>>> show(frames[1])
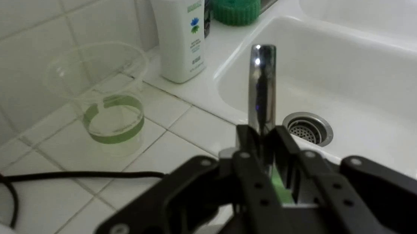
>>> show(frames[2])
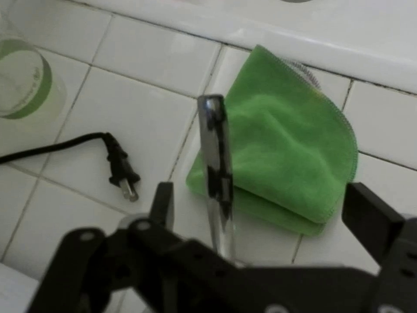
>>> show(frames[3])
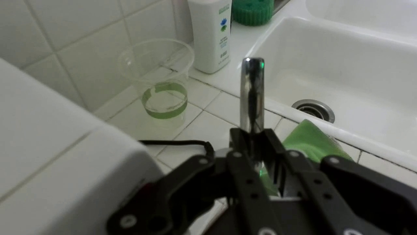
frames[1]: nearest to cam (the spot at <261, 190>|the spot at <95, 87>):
the spot at <261, 190>
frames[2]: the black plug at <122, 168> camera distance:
255 mm
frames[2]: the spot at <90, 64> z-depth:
298 mm
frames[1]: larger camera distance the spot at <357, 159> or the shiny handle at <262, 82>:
the shiny handle at <262, 82>
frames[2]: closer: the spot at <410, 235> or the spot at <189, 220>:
the spot at <410, 235>
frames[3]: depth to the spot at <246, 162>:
119 mm
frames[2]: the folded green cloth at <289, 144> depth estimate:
238 mm
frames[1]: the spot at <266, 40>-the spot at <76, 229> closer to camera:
the spot at <76, 229>
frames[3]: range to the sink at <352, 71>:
657 mm
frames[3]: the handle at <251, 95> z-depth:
163 mm
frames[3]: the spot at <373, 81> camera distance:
641 mm
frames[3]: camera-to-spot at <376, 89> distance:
647 mm
